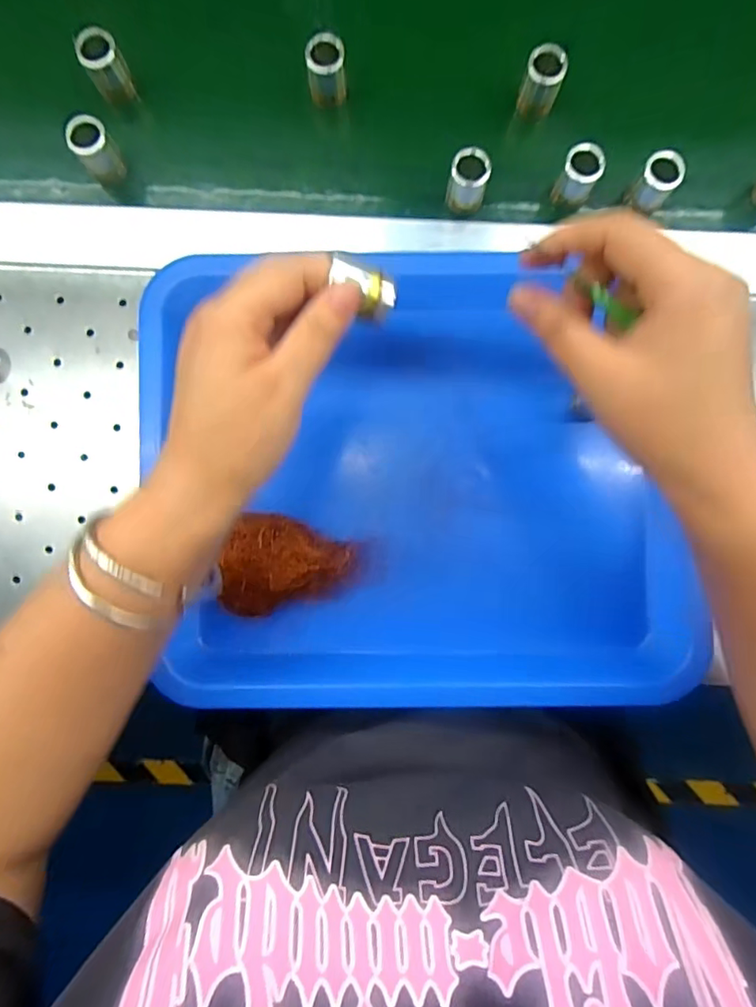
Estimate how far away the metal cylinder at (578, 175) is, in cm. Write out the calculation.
Endpoints: (593, 142), (565, 207)
Real size ≈ 4.3 cm
Apparent size = sqrt((593 - 565)^2 + (207 - 142)^2) = 71 px
Focal length ≈ 520 px
Depth = focal length * real size / apparent size = 520 * 4.3 / 71 = 31.5 cm
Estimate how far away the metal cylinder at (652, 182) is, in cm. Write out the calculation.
Endpoints: (675, 150), (641, 213)
Real size ≈ 4.3 cm
Apparent size = sqrt((675 - 641)^2 + (213 - 150)^2) = 72 px
Depth = focal length * real size / apparent size = 520 * 4.3 / 72 = 31.1 cm
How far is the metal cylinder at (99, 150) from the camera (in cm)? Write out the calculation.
Endpoints: (72, 116), (116, 187)
Real size ≈ 5.2 cm
Apparent size = sqrt((116 - 72)^2 + (187 - 116)^2) = 84 px
Depth = focal length * real size / apparent size = 520 * 5.2 / 84 = 32.2 cm
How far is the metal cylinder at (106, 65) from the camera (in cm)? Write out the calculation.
Endpoints: (85, 27), (124, 103)
Real size ≈ 5.5 cm
Apparent size = sqrt((124 - 85)^2 + (103 - 27)^2) = 85 px
Depth = focal length * real size / apparent size = 520 * 5.5 / 85 = 33.6 cm
